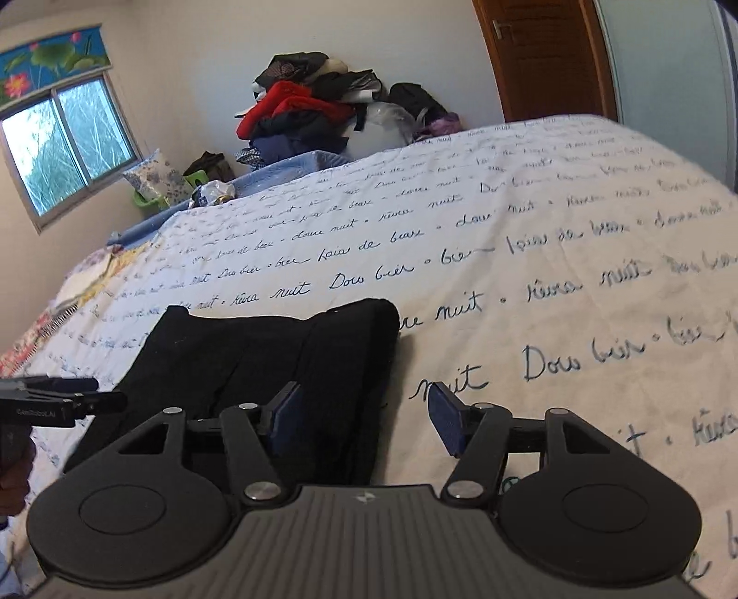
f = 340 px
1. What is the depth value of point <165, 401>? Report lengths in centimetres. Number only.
21.6
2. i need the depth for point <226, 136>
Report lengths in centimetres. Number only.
243.9
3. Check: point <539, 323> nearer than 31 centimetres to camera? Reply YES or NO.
YES
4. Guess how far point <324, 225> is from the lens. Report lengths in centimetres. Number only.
44.5
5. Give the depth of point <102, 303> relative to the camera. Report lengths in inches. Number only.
21.9
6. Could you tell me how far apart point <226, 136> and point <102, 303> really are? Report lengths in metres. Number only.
2.450
